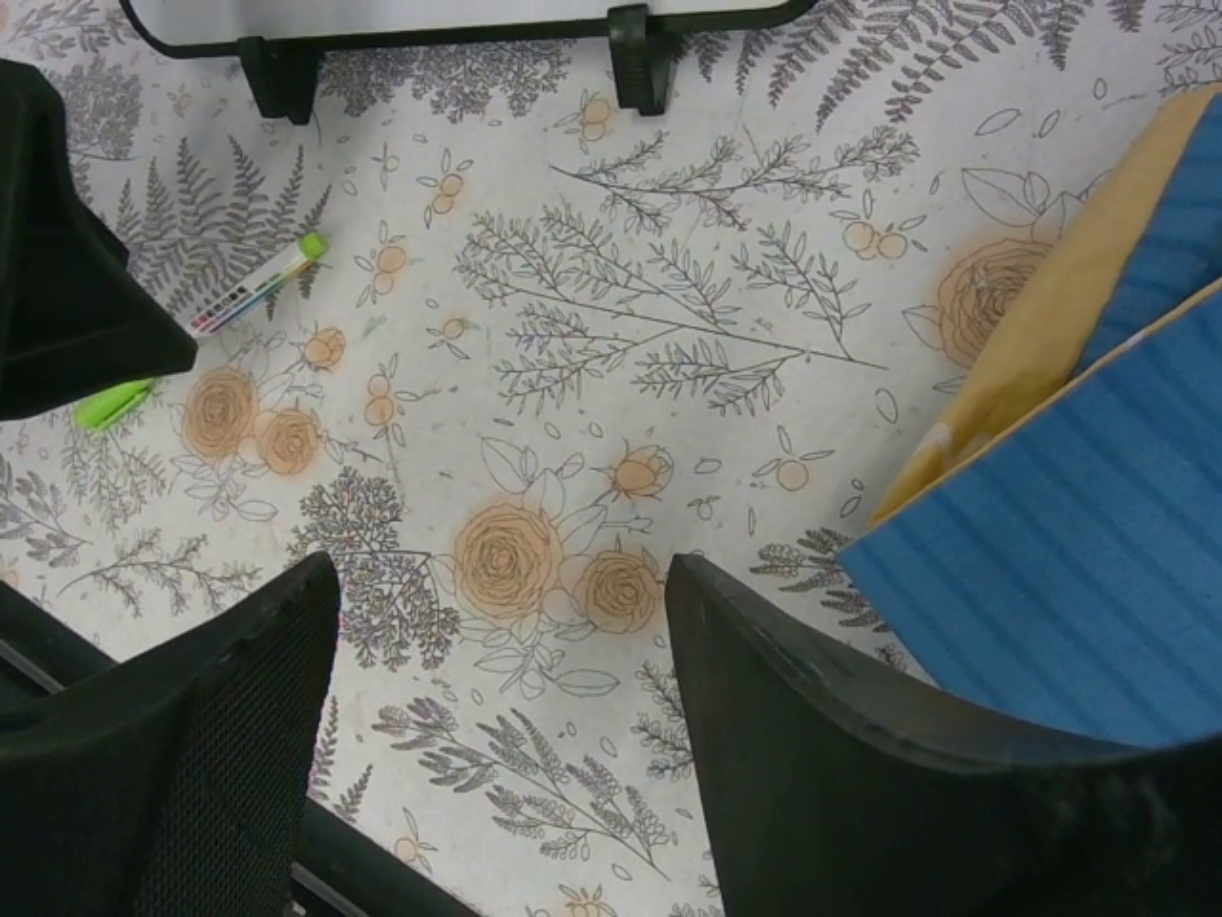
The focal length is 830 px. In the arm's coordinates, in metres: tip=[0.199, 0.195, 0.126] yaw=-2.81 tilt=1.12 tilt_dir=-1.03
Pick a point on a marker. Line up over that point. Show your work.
Marker: pixel (296, 258)
Spot straight below the gripper: (670, 597)
Gap right in the image ≈ -0.141 m
Gap up in the image ≈ 0.136 m
Image right, in the arm's axes = (cos(yaw), sin(yaw)) = (cos(-2.81), sin(-2.81)) = (-0.946, -0.326)
Image up, in the arm's axes = (-sin(yaw), cos(yaw)) = (0.326, -0.946)
Move = gap right × image right + gap up × image up = -0.141 × (-0.946, -0.326) + 0.136 × (0.326, -0.946) = (0.178, -0.083) m
Target = tip + move = (0.199, 0.195) + (0.178, -0.083) = (0.377, 0.112) m
Distance to move = √(0.178² + (-0.083)²) = 0.196 m
Lined up already (within 0.02 m)? 0.196 ≥ 0.02, so no
